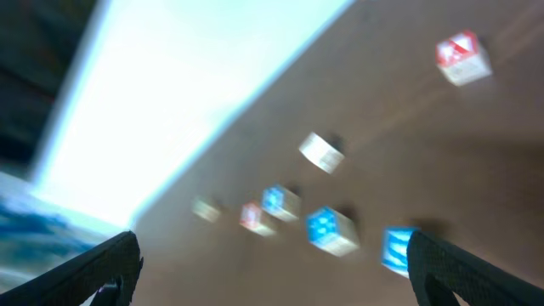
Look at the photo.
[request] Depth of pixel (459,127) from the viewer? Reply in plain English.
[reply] Pixel (459,127) sits about 0.239 meters away.
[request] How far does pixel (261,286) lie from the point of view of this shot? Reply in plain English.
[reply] Its depth is about 0.338 meters.
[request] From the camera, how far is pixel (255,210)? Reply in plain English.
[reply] Pixel (255,210) sits about 0.371 meters away.
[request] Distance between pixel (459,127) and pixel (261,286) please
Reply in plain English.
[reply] They're about 0.275 meters apart.
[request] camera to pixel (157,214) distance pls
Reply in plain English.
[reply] It's roughly 0.808 meters from the lens.
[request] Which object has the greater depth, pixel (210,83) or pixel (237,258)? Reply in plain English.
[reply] Pixel (210,83), I'd say.
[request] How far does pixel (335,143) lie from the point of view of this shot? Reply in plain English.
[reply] Roughly 0.356 meters.
